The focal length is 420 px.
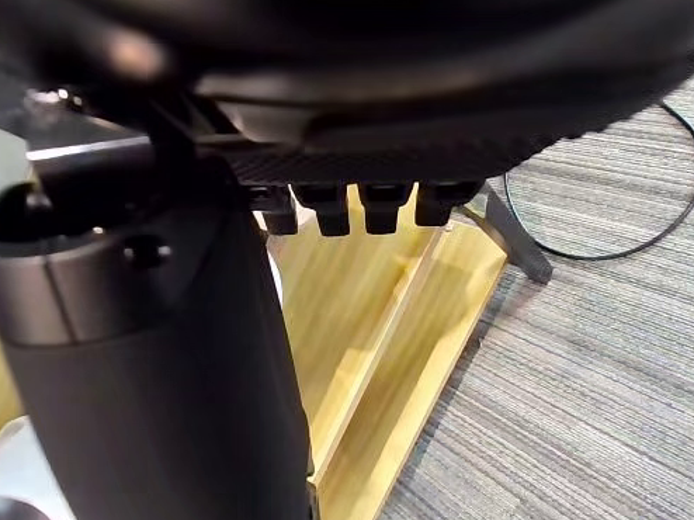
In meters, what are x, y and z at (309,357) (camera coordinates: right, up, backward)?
(-0.036, -0.095, -0.402)

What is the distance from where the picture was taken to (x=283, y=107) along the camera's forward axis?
50 mm

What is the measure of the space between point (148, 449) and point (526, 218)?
0.647 meters

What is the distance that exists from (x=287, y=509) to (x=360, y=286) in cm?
33.4

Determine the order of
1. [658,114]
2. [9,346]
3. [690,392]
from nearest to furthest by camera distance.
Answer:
[9,346]
[690,392]
[658,114]

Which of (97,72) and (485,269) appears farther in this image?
(485,269)

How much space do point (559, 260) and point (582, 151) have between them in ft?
0.512

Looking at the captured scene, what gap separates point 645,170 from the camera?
0.557m

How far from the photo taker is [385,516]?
1.996ft

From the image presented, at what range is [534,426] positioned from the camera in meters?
0.539

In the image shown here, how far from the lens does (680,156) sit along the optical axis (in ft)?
1.770

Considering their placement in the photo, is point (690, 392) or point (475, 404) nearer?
point (690, 392)

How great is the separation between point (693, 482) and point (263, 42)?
60.8 cm

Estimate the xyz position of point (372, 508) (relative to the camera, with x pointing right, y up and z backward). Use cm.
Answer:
(3.4, -32.5, -52.9)

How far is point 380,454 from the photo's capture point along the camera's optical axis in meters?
0.537

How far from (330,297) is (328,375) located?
0.075 m

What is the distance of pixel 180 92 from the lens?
49mm

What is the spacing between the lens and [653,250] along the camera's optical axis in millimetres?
527

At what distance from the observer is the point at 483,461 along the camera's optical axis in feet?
1.833

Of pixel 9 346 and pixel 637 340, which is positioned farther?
pixel 637 340

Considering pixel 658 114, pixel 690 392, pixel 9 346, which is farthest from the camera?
pixel 658 114

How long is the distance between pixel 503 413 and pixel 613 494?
0.144m

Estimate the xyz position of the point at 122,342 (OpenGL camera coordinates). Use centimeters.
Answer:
(-2.4, -0.9, -4.4)
